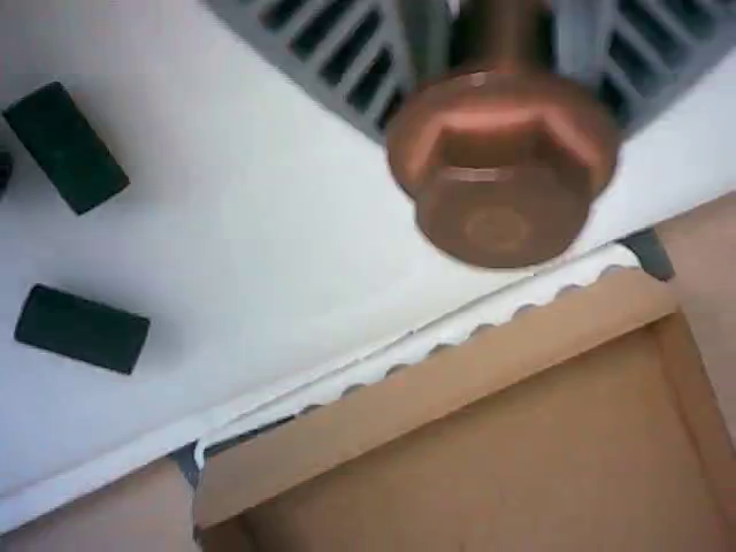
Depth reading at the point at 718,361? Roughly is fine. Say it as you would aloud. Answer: twelve inches
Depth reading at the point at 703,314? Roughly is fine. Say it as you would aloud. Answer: twelve inches
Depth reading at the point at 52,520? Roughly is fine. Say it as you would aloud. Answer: twelve inches
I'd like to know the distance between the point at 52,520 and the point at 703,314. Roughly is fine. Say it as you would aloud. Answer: sixteen inches
